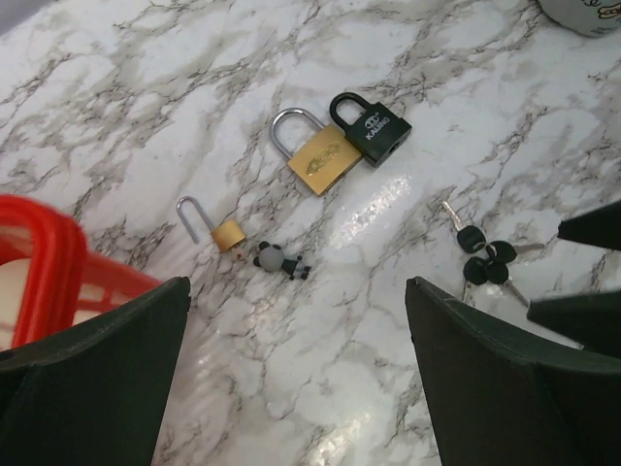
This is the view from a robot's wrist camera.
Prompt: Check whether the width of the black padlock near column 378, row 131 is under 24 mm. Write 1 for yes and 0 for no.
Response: 0

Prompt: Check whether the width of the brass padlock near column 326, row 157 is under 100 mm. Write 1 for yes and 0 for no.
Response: 1

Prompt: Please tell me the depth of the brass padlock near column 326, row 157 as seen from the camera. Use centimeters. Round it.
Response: Close to 40 cm.

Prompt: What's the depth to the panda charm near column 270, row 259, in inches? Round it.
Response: Depth: 15 in.

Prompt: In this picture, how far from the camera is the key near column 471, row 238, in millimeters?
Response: 397 mm from the camera.

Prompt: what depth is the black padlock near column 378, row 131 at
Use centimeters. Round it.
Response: Close to 40 cm.

